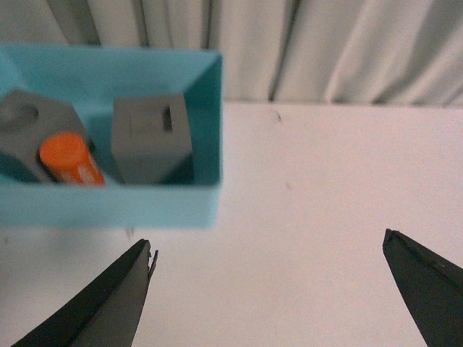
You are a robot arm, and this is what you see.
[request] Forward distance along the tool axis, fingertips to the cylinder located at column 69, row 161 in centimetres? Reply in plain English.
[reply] Roughly 20.5 centimeters.
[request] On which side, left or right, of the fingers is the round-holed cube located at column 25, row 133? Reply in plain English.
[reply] Easy: left.
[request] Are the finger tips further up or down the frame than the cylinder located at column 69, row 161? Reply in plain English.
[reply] In the frame, the finger tips appear further down.
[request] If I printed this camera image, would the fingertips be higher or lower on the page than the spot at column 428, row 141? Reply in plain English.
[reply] In the camera image, the fingertips appear lower than the spot at column 428, row 141.
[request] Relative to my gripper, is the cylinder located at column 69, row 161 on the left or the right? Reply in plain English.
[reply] Left, I think.
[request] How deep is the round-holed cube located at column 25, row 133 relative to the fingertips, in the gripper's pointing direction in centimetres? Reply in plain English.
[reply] The round-holed cube located at column 25, row 133 is 23.9 centimeters ahead.
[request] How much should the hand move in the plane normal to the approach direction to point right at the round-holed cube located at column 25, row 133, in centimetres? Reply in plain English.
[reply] Go 25.1 centimeters to the left and 5.4 centimeters down.
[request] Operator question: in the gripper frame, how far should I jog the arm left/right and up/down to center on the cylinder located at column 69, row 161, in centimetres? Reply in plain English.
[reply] The in-plane displacement from the gripper axis to the cylinder located at column 69, row 161 amounts to 18.8 centimeters to the left and 7.3 centimeters down.
